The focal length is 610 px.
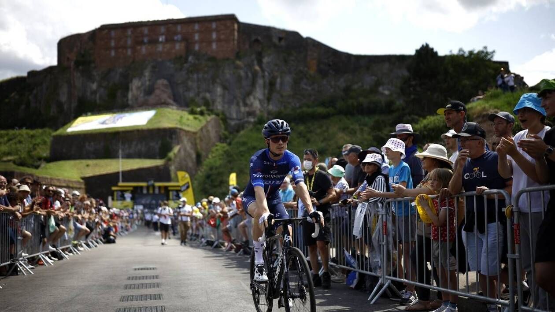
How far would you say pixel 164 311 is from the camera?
295 inches

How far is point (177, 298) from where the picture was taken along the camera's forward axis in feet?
28.3

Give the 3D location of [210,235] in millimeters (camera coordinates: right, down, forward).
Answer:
(-3069, 3632, 27906)

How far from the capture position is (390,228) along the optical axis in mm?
8531

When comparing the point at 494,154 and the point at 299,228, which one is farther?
the point at 299,228

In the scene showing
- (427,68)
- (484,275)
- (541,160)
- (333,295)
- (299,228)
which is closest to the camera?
(541,160)

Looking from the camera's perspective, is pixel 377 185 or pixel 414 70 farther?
pixel 414 70

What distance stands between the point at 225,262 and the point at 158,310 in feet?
26.2

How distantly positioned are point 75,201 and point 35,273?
10.8 meters

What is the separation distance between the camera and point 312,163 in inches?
422

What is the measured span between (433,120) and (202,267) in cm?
2844

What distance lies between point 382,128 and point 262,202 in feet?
210

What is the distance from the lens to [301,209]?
35.1 feet

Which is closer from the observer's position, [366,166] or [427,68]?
[366,166]

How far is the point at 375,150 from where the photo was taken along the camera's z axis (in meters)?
10.5

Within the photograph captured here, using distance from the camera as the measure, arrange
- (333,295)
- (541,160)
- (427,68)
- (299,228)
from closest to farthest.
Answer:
(541,160)
(333,295)
(299,228)
(427,68)

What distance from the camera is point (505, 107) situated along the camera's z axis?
29844 millimetres

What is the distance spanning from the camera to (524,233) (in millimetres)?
5566

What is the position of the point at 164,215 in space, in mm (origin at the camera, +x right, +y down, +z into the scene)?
(-5202, 2728, 28125)

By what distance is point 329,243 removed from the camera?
10969 mm

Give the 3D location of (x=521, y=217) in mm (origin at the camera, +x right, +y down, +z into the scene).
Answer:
(2240, 565, 5613)

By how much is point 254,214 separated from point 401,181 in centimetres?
268

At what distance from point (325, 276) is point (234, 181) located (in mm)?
38407
